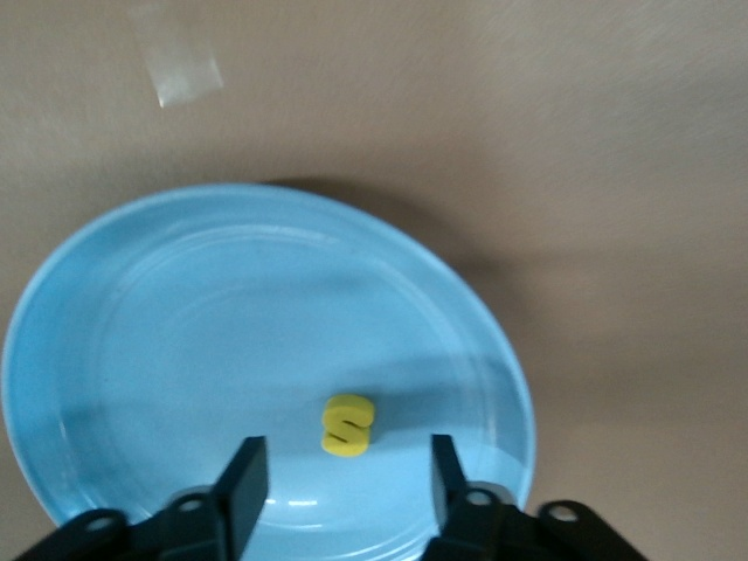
Estimate how far the blue plate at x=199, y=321 sits to the left or right of the gripper tips.
[1] right 57mm
[2] left 57mm
Answer: [2] left 57mm
what's the forward distance to the blue plate from the fingertips along the tool axis
[1] 11mm
[2] 21mm
Answer: [1] 11mm
